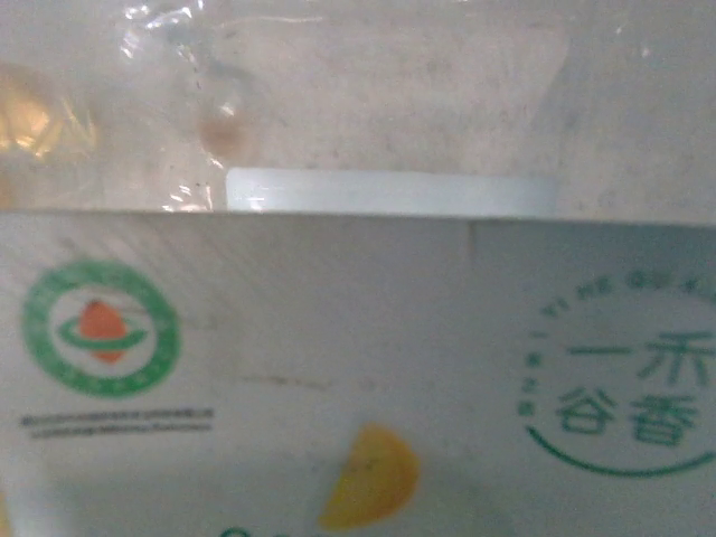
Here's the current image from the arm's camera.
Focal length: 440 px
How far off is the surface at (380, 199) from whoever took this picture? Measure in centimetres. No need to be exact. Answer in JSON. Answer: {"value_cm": 17}
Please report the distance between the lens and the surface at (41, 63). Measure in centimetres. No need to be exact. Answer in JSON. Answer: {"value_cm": 19}
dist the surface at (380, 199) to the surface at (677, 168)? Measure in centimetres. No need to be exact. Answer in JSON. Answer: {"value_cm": 11}
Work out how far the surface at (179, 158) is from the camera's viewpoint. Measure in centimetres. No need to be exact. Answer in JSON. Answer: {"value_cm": 18}
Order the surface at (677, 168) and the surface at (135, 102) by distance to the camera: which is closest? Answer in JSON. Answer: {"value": "surface at (677, 168)"}
